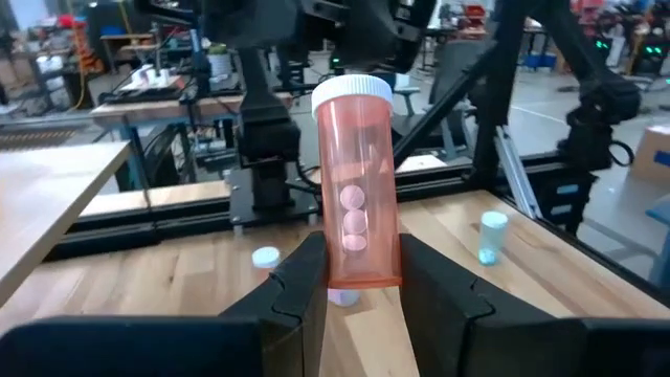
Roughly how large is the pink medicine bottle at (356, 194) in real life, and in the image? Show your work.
Real size ≈ 6.5 cm
Edges: (350, 74), (361, 287)
Apparent size = √((361 − 350)² + (287 − 74)²) = 213 px
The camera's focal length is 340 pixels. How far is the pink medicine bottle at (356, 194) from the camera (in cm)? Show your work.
Depth = focal length × real size / apparent size = 340 × 6.5 / 213 = 10.4 cm
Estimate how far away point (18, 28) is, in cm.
429.7
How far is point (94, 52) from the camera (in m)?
4.81
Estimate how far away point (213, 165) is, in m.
2.41
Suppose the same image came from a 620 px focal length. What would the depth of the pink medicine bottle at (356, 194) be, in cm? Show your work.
Depth = focal length × real size / apparent size = 620 × 6.5 / 213 = 18.9 cm
